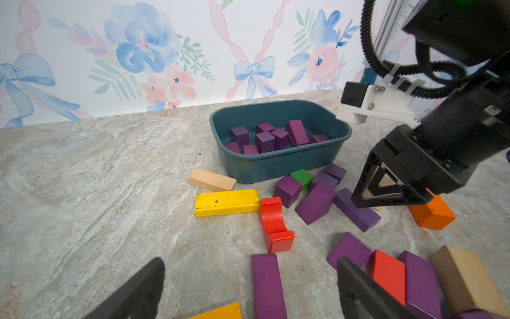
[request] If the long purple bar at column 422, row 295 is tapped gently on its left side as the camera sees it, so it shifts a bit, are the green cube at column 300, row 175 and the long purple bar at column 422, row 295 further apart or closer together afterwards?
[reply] further apart
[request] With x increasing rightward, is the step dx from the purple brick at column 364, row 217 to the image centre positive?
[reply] no
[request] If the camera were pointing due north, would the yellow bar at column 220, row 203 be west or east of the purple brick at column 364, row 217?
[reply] west
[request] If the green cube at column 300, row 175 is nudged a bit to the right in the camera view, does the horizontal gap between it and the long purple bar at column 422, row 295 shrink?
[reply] yes
